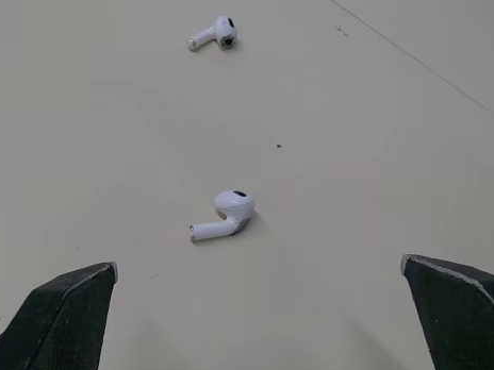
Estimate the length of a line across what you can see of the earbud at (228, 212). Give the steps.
Real size: about 2.7 cm
Edge pixels: (207, 239), (245, 193)
Size in the image = sqrt((245 - 207)^2 + (239 - 193)^2) = 60 px
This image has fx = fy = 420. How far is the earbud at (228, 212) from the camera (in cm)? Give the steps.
Depth = focal length * real size / size in the image = 420 * 2.7 / 60 = 18.9 cm
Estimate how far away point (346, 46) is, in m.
0.272
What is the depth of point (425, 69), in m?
0.270
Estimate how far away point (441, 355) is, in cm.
8.6
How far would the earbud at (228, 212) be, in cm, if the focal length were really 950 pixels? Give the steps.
Depth = focal length * real size / size in the image = 950 * 2.7 / 60 = 42.8 cm
